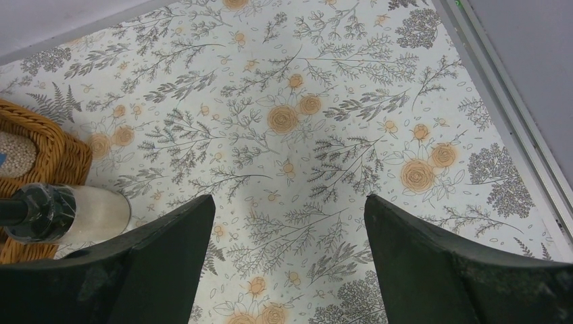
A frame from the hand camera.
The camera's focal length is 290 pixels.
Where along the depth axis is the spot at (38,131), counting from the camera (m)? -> 0.393 m.
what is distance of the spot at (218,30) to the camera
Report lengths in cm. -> 41.9 cm.
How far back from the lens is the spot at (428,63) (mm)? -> 377 mm.
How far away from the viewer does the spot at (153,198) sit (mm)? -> 381 mm.
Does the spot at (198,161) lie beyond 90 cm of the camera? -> No.
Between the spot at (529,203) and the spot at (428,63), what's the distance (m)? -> 0.206 m.
